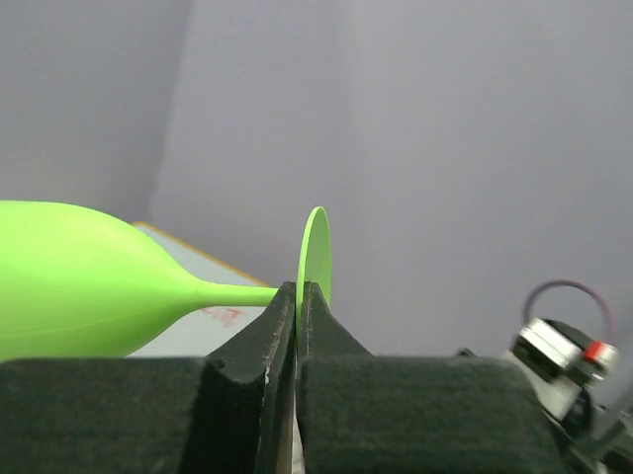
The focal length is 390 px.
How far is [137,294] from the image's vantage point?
0.435ft

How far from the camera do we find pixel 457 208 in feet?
2.237

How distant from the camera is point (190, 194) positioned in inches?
35.01

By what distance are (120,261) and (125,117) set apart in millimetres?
719

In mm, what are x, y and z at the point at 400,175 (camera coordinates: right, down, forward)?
(145, -120, 700)

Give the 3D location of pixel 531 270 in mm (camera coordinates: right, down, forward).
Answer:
(368, 49, 669)

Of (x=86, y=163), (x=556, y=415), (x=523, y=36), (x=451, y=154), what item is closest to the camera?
(x=556, y=415)

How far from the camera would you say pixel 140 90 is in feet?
2.427

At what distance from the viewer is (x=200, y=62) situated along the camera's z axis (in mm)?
772

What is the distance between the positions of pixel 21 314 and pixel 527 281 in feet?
2.381

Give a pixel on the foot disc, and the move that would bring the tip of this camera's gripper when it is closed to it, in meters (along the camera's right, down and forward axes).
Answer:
(316, 252), offset (0.006, -0.014, 0.019)

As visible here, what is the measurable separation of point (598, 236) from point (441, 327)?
31.1 cm

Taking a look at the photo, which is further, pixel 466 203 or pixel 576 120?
pixel 466 203

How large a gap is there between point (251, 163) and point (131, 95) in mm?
256

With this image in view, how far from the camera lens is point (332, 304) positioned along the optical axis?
0.840 m

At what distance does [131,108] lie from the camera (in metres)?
0.741

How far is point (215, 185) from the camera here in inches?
33.67

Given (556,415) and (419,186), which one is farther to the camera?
(419,186)
